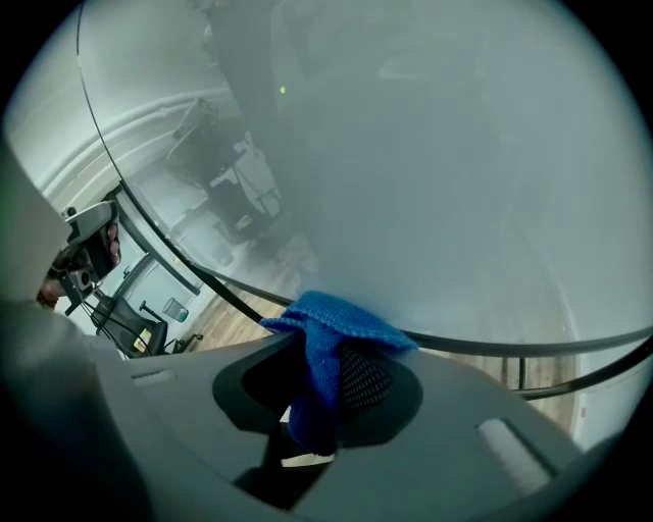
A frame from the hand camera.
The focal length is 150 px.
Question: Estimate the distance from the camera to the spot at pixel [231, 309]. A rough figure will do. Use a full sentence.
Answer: The spot at pixel [231, 309] has a depth from the camera of 4 feet.

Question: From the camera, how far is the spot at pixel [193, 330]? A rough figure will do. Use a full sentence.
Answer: Relative to the camera, the spot at pixel [193, 330] sits at a depth of 4 feet.

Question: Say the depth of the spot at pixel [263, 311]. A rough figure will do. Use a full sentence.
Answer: The range from the camera to the spot at pixel [263, 311] is 4 feet.

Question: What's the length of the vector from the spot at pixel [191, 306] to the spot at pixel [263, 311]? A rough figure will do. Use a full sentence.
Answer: Going straight from the spot at pixel [191, 306] to the spot at pixel [263, 311] covers 4 feet.

